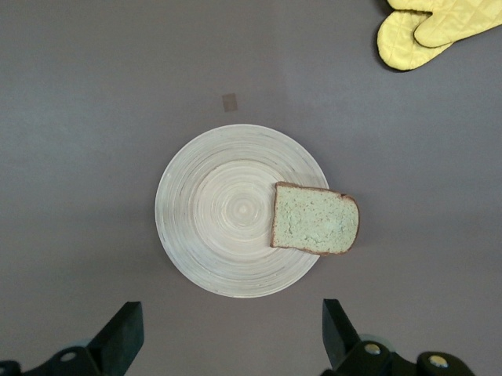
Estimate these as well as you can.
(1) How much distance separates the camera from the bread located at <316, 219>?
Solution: Roughly 50.1 cm
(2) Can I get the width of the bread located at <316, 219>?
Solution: Roughly 13.9 cm
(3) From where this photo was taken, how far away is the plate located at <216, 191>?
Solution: Roughly 53.9 cm
